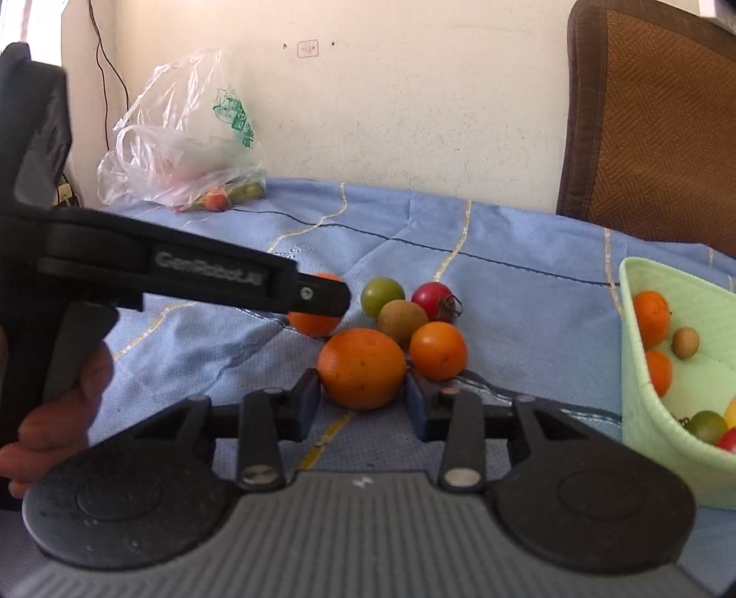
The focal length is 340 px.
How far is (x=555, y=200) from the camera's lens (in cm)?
32.4

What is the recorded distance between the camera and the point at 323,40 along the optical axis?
1.124 ft

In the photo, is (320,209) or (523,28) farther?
(320,209)

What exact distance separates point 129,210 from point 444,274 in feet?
1.683

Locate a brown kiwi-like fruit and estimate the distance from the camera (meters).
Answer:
(400, 319), 0.185 meters

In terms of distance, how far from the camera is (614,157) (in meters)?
0.252

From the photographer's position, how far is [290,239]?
32.8 centimetres

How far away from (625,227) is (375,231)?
0.278 m

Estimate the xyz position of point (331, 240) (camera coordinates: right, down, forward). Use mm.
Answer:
(-28, -54, 327)

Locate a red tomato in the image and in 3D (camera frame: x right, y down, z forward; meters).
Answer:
(435, 298), at (0.044, 0.001, 0.199)

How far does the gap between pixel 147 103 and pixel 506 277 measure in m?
0.518

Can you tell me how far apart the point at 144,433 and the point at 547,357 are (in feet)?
0.664

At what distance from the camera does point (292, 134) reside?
438 mm

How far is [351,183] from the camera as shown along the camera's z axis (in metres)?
0.440

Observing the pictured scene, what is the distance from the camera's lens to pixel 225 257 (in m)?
0.096

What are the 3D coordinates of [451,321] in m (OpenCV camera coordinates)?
(0.055, 0.015, 0.205)

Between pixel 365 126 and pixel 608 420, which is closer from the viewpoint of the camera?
pixel 608 420

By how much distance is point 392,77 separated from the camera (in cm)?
33.9

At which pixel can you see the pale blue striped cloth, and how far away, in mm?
[505,256], 307 mm

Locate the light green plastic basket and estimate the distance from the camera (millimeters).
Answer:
(631,413), 115 millimeters

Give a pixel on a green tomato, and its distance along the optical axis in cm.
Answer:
(382, 294), 20.7 cm

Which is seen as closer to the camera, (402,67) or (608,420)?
(608,420)
